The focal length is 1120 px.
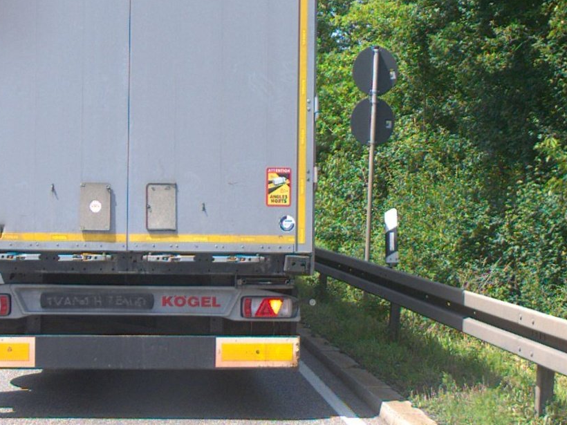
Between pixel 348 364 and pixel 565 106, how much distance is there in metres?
6.21

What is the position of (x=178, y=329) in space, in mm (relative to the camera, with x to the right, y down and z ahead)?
(-829, 878, 8781)

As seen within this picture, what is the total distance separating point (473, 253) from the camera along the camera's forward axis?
629 inches

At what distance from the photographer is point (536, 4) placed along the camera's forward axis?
14315mm

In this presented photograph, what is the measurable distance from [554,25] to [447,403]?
6.23 metres

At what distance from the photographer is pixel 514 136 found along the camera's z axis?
15.3 meters

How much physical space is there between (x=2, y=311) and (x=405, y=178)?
11764 millimetres

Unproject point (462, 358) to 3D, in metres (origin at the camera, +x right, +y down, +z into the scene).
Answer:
(1.56, 1.21, 9.97)

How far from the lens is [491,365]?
9.59 m

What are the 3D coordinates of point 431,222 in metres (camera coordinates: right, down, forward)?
(2.00, 0.13, 15.38)

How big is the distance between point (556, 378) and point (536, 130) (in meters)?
7.95

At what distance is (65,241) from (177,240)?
76 cm

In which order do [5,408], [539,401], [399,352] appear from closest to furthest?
[539,401], [5,408], [399,352]

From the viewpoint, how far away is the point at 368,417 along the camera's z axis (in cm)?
783

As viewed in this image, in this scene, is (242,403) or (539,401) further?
(242,403)

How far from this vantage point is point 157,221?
766cm

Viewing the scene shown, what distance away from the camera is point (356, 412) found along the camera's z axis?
800cm

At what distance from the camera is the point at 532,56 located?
14739 millimetres

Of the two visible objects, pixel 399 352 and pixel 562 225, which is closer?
pixel 399 352

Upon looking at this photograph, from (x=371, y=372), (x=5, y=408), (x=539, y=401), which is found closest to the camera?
(x=539, y=401)

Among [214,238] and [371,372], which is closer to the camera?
[214,238]

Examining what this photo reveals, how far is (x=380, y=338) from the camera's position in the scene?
10897mm

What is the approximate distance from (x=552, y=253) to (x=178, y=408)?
23.9 ft
